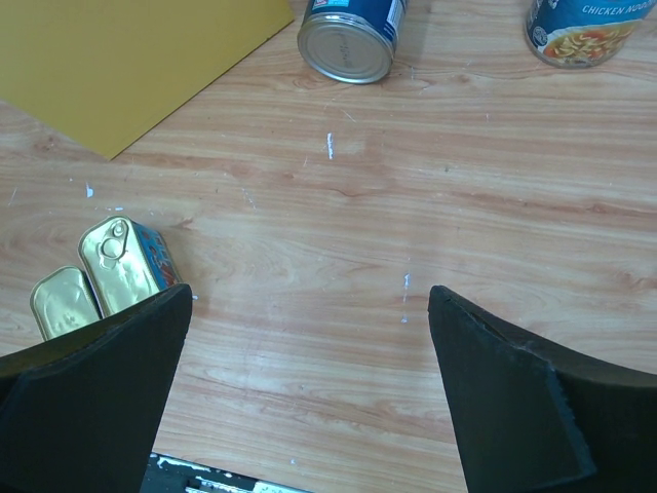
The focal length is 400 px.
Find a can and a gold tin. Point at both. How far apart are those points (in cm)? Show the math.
Can: pixel (347, 38), depth ≈ 32.0 cm
Gold tin: pixel (63, 300), depth ≈ 33.4 cm
Difference across the image ≈ 32.1 cm
Depth difference = 33.4 − 32.0 = 1.4 cm
Straight-line distance = √(difference across the image² + depth difference²) = √(32.1² + 1.4²) = 32.1 cm
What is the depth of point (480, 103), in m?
0.35
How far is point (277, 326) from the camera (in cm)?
34.7
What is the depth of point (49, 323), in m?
0.33
